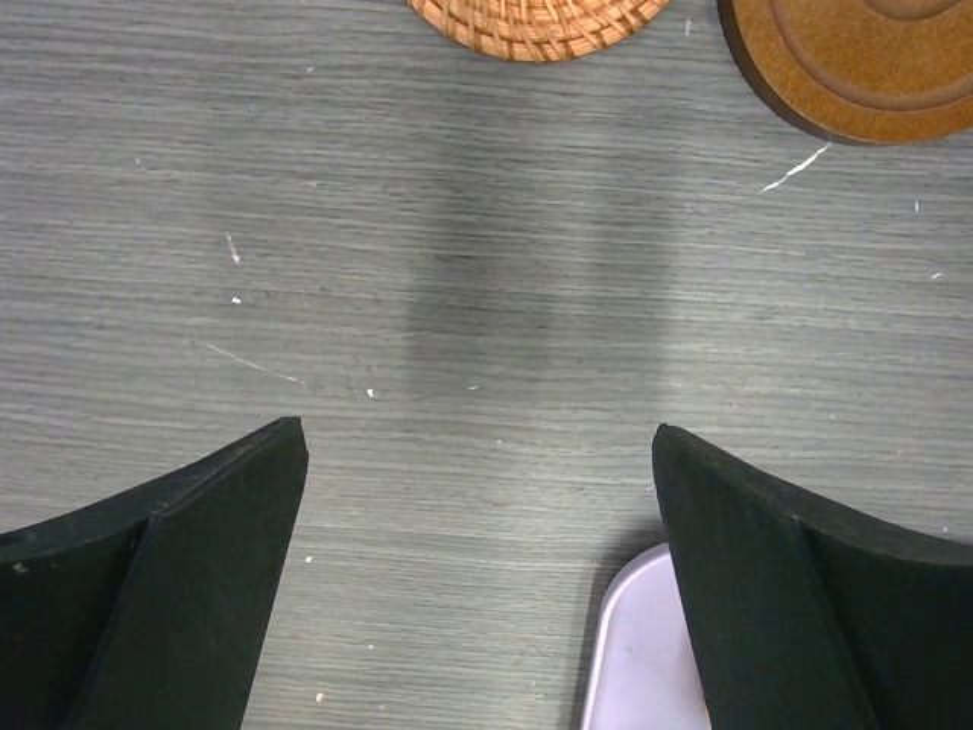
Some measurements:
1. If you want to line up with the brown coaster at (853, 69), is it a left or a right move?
right
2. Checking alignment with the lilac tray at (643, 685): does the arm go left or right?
right
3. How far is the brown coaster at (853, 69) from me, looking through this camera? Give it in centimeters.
approx. 17 cm
